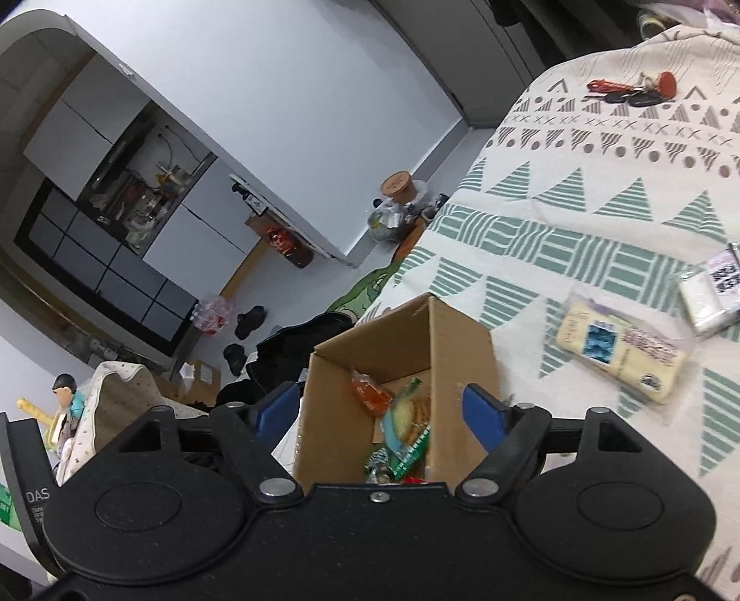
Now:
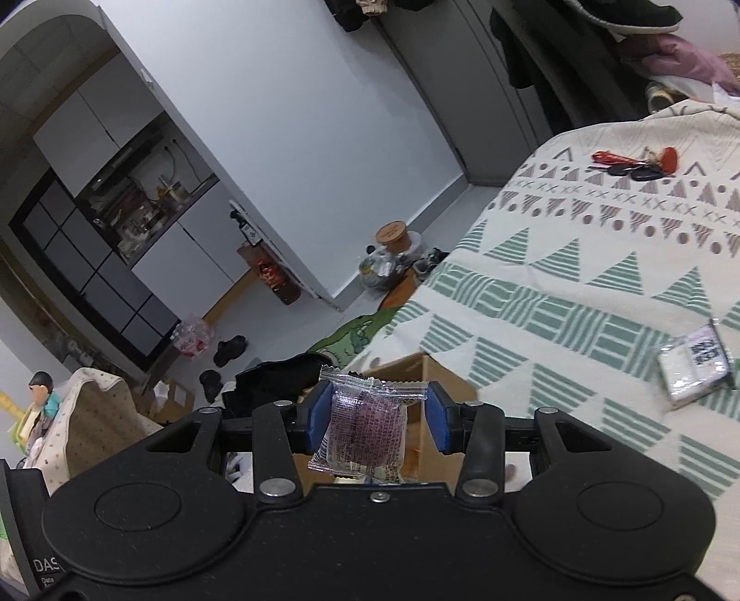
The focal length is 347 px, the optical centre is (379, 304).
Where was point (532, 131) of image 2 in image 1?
[527, 72]
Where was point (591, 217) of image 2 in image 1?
[592, 146]
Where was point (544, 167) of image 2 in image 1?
[539, 100]
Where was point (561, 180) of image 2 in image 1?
[557, 112]
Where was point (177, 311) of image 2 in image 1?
[194, 291]
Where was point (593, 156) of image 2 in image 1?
[588, 85]
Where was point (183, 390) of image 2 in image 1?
[209, 368]
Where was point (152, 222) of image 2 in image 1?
[157, 209]
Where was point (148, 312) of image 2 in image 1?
[165, 298]
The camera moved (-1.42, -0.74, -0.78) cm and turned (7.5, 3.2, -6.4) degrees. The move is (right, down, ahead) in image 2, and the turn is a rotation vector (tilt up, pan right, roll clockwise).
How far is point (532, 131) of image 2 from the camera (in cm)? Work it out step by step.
Match in image 1: (527, 72)
Lens distortion: too large to triangulate
Estimated depth ≈ 111.5 cm
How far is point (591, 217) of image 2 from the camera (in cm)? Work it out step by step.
Match in image 1: (592, 146)
Lens distortion: too large to triangulate
Estimated depth ≈ 38.0 cm
